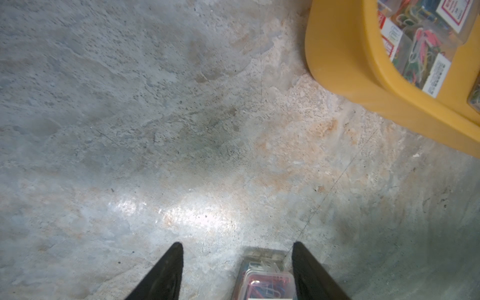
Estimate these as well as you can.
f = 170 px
Operator: Is the box @ (265, 281) left or right of the gripper, and by how much in cm?
Robot: 2.8 centimeters to the right
Operator: Looking at the wrist camera feed, what's the up/down separation between the box @ (265, 281) and the gripper's pointing line in cm?
Robot: 8.9 centimeters down
Operator: how far away is the box @ (265, 281) from the camera in this shot
Use cm.
Robot: roughly 16.3 centimeters
